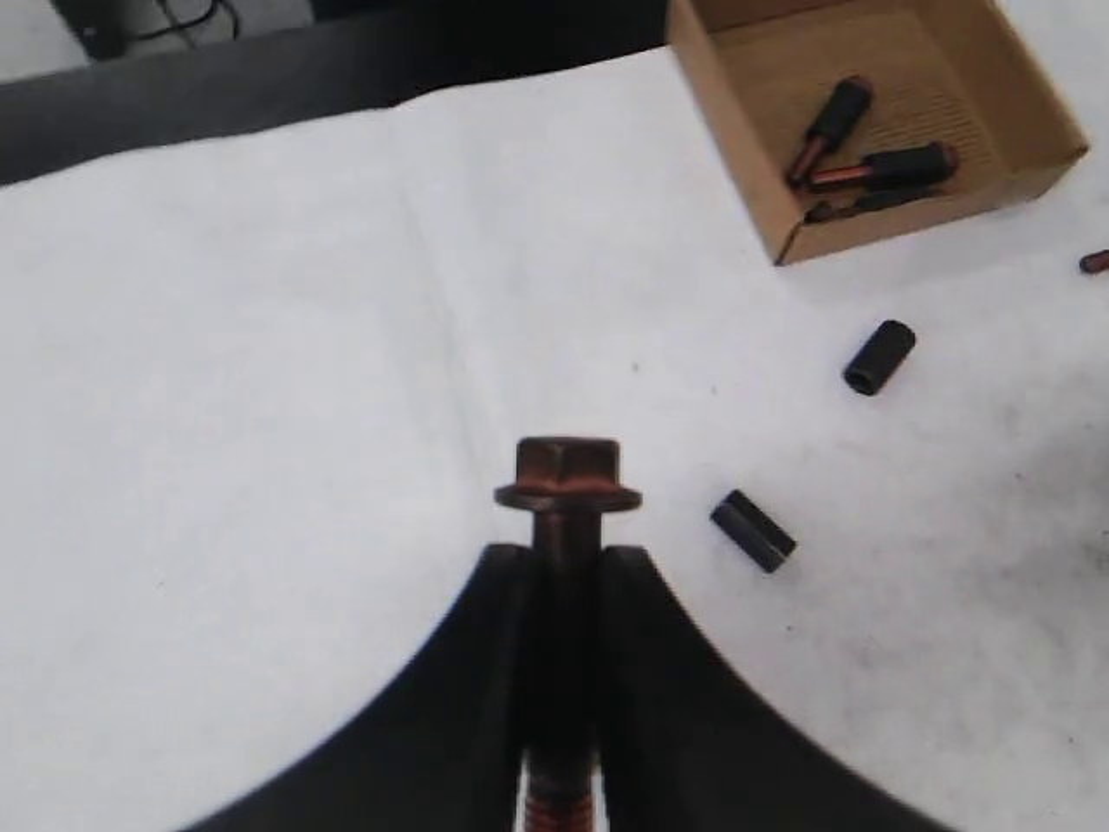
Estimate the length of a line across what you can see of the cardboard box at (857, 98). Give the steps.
True size: about 15.9 cm
Edges: (714, 137), (1031, 53)
Size in pixels = sqrt((1031 - 714)^2 + (137 - 53)^2) = 328 px
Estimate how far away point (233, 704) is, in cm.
33.6
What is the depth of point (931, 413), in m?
0.394
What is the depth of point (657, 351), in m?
0.401
